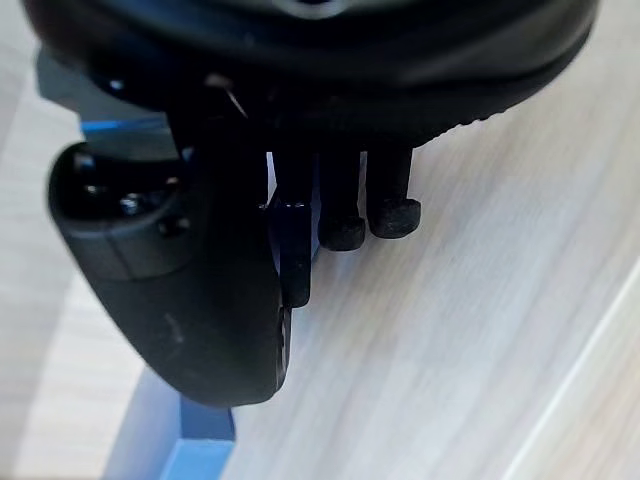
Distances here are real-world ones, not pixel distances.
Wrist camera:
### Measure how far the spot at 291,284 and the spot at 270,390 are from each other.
50 millimeters

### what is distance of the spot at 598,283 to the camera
87 millimeters

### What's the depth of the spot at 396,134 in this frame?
68 millimeters

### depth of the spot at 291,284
124 millimeters

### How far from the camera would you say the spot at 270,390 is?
78 millimeters

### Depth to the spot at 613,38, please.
87 millimeters

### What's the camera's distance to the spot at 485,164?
107 millimeters

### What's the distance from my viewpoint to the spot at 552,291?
94 millimeters

